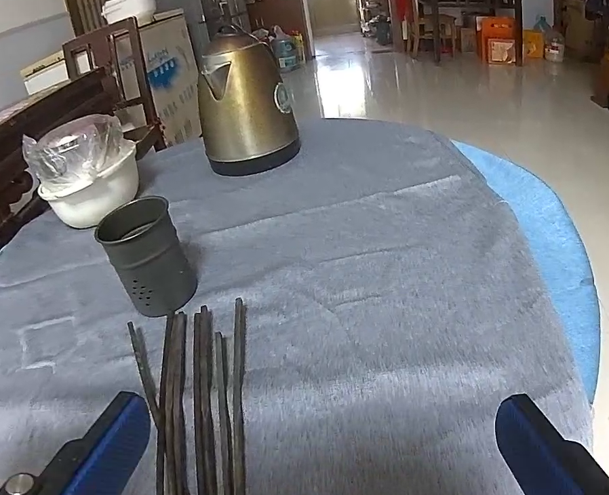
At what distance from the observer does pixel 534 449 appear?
3.06 inches

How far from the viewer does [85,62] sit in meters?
1.514

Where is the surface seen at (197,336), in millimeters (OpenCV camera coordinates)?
(-99, 81, 367)

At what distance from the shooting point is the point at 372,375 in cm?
31.0

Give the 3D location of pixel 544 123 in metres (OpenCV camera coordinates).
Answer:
(1.471, -0.793, 2.189)

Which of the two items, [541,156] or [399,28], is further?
[399,28]

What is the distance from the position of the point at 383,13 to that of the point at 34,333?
16.498ft

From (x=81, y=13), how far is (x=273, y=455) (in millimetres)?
2898

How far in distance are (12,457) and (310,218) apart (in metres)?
0.427

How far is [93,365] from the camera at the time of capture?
1.198 ft

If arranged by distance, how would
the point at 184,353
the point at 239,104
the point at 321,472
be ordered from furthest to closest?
the point at 239,104
the point at 184,353
the point at 321,472

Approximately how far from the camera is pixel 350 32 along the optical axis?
4.718 metres

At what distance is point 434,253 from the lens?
0.418m

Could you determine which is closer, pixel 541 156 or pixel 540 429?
pixel 540 429

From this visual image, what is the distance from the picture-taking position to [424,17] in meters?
3.743

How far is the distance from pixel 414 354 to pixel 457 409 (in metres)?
0.061

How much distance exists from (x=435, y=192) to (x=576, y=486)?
1.576ft

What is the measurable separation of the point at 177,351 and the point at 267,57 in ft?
1.491

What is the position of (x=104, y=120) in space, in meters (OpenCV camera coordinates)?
(-0.311, -0.201, 0.577)

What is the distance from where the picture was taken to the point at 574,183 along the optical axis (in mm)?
1608

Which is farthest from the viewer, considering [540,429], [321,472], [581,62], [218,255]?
[581,62]

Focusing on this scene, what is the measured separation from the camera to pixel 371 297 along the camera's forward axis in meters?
0.383

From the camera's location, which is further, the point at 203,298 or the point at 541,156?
the point at 541,156
